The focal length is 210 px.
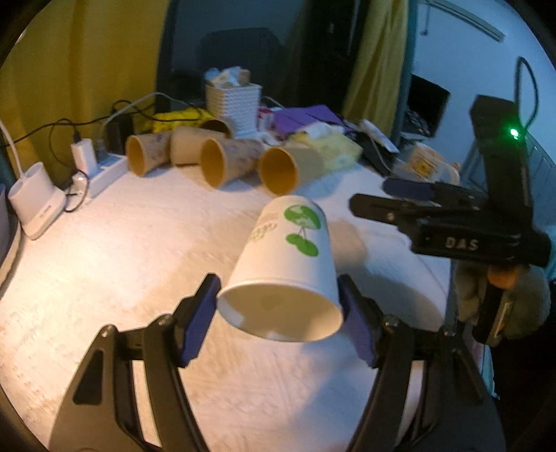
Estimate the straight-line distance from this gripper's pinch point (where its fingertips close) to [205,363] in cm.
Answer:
9.4

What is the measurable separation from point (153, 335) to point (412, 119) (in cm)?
177.2

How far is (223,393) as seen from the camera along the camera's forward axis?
121 mm

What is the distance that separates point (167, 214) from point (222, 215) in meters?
0.07

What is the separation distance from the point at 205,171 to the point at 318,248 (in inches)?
10.00

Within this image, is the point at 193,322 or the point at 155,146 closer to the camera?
the point at 193,322

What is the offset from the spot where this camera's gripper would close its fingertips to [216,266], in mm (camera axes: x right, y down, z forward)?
(-60, 7, 76)

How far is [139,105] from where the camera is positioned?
0.988ft

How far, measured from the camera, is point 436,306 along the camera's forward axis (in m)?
0.20

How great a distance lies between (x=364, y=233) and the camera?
10.80 inches

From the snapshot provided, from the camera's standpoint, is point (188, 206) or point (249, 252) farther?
point (188, 206)

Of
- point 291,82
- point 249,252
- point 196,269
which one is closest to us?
point 249,252

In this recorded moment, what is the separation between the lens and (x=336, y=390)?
0.13 meters

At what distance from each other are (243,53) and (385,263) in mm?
787

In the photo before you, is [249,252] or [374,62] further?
[374,62]

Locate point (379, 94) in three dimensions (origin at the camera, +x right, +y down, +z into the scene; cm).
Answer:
(50.9, -64.0, 81.2)

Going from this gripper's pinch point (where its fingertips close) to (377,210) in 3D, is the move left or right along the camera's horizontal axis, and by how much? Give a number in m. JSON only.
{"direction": "right", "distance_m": 0.070}

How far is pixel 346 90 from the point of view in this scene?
858mm

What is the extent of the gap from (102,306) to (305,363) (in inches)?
7.70

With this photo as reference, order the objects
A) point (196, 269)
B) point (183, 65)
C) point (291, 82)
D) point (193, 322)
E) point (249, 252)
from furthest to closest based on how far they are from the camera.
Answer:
point (291, 82), point (183, 65), point (196, 269), point (249, 252), point (193, 322)

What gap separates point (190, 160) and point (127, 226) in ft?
0.50

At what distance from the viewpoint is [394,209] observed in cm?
12.3

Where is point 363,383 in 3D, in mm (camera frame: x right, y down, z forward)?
(76, 139, 136)

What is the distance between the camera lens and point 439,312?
0.19 meters

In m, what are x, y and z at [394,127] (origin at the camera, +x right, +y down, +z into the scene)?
(0.622, -0.513, 0.913)

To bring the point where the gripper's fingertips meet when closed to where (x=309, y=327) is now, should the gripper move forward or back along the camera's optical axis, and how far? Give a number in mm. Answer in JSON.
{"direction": "back", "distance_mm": 25}

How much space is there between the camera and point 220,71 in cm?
36.2
